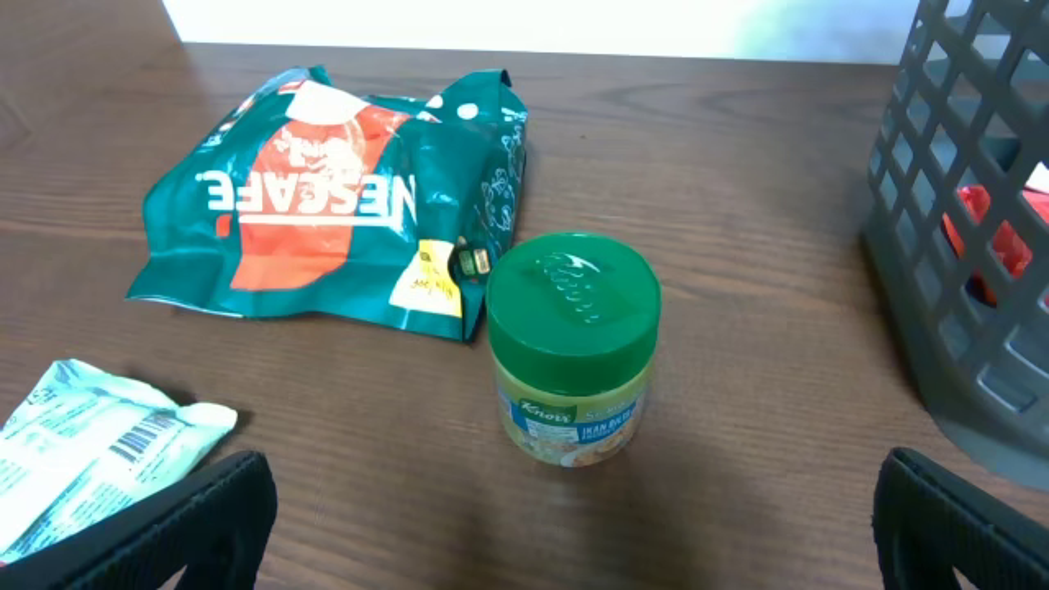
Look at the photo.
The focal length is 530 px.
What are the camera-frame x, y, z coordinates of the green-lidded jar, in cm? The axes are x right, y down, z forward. [1.7, -0.4, 20.0]
